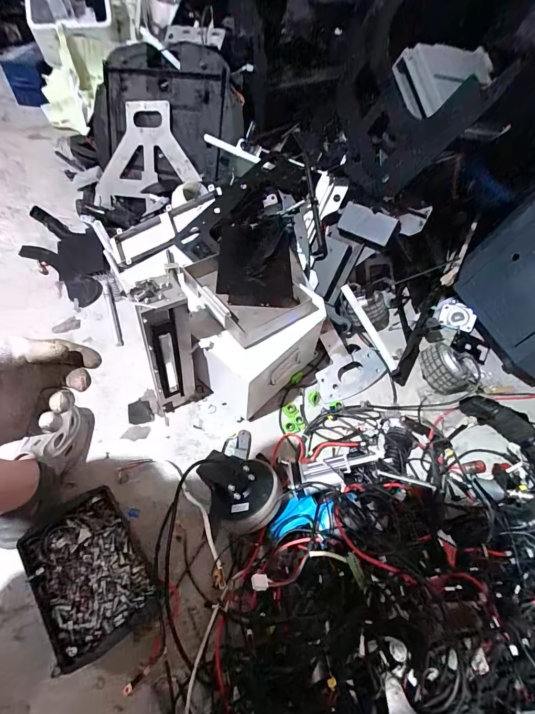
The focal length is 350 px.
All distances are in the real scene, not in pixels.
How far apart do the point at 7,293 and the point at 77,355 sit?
0.972 metres

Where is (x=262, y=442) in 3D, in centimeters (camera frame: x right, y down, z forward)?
(-1.1, 20.0, 82.0)

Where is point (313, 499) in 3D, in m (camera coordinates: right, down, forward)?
(0.090, 0.278, 0.685)

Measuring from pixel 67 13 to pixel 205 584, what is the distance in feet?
6.642

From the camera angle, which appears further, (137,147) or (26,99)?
(26,99)

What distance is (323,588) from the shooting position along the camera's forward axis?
594mm

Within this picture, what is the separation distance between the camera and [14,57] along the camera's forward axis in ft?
5.479

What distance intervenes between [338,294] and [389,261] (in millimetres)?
228

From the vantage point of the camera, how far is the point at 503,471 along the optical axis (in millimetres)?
776

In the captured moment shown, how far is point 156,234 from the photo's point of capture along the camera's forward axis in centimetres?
97.5

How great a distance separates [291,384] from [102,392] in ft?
1.576

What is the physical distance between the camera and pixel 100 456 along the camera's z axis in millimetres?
783

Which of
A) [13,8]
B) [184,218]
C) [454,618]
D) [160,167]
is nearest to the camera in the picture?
[454,618]

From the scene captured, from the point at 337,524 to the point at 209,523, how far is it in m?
0.233

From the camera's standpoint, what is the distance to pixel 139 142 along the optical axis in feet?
3.800

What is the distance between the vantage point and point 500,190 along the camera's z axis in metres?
0.962

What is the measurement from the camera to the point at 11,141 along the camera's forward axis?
142.3 cm

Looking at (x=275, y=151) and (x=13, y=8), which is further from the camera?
(x=13, y=8)

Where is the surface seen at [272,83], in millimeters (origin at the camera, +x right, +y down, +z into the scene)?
(14, -744, 977)

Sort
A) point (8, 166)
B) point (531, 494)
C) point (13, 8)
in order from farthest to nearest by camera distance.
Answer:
point (13, 8)
point (8, 166)
point (531, 494)

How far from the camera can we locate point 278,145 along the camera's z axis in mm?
1034

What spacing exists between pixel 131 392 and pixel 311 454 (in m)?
0.477

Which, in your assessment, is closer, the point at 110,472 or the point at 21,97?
the point at 110,472
